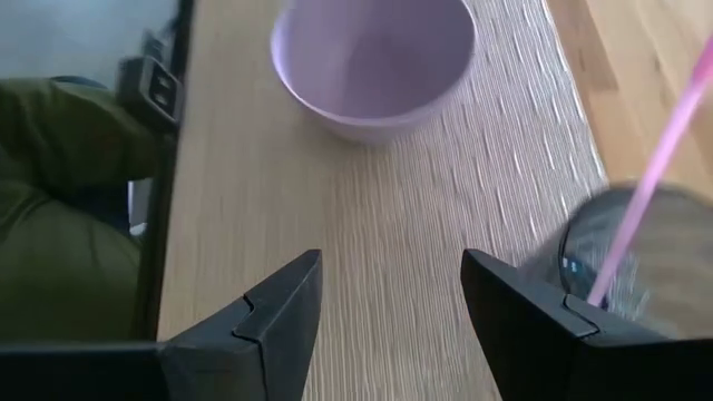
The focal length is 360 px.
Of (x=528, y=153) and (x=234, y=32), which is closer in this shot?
(x=528, y=153)

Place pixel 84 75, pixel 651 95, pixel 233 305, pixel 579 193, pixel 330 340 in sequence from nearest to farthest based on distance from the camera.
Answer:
pixel 233 305 → pixel 330 340 → pixel 579 193 → pixel 651 95 → pixel 84 75

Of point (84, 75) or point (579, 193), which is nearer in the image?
point (579, 193)

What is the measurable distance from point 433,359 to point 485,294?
0.184m

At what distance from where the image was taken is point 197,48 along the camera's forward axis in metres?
0.370

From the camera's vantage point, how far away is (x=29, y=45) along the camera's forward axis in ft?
5.284

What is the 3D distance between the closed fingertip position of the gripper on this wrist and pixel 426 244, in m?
0.175

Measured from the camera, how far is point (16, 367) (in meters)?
0.035

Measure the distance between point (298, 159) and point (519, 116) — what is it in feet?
0.644

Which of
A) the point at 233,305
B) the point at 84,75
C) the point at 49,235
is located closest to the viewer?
the point at 233,305

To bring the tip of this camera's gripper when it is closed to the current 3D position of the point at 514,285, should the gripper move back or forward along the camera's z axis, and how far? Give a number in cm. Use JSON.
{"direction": "back", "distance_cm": 3.1}

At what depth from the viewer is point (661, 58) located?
327 mm

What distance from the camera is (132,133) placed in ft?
2.024

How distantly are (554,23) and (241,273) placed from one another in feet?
1.209

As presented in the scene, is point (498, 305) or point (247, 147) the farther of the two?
point (247, 147)

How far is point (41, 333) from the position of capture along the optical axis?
1.569ft

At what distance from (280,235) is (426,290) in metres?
0.122

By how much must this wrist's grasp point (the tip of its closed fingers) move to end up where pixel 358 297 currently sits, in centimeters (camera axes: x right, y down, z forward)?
(-1.3, 5.2, 16.0)

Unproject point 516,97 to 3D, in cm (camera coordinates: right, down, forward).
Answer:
(13.8, -9.4, 32.0)

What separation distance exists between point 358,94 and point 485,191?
13.7 centimetres

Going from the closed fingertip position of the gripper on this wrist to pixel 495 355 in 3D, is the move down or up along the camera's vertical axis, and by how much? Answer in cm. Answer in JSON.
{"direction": "down", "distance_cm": 1.8}

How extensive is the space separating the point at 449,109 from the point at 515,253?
13.6 cm

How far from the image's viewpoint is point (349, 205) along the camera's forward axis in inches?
11.63

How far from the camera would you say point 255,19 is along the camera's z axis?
378mm

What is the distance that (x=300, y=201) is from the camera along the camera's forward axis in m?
0.300

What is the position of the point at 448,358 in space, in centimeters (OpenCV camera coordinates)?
(6.1, 10.8, 25.0)

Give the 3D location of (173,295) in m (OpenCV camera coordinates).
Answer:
(-0.146, 0.072, 0.279)
